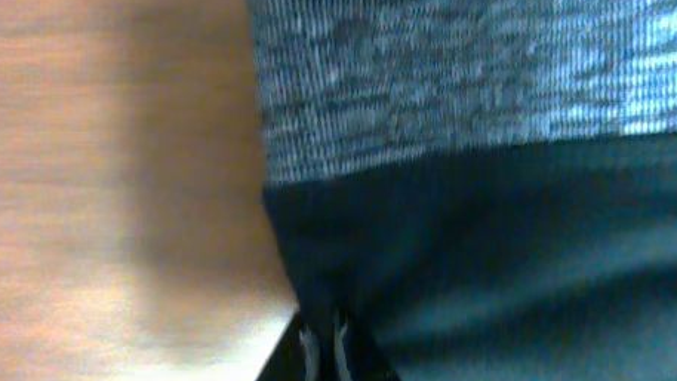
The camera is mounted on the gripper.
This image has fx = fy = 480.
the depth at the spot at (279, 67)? 9.8 cm
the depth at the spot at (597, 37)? 10.0 cm
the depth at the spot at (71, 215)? 10.4 cm
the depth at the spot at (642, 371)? 11.4 cm
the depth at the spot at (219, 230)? 10.6 cm
